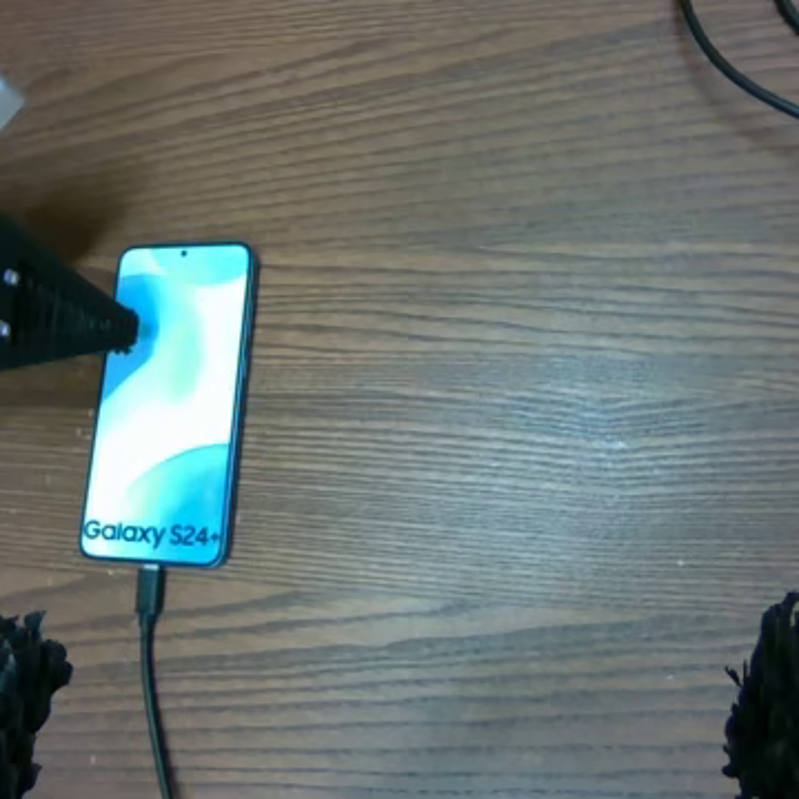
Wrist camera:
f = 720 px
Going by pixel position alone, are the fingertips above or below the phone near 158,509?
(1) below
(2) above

(1)

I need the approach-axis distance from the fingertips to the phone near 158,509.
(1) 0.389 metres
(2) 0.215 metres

(2)

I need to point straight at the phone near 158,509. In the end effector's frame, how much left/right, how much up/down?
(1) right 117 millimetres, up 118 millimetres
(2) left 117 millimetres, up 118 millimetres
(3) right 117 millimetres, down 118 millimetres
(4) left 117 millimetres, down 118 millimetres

(4)

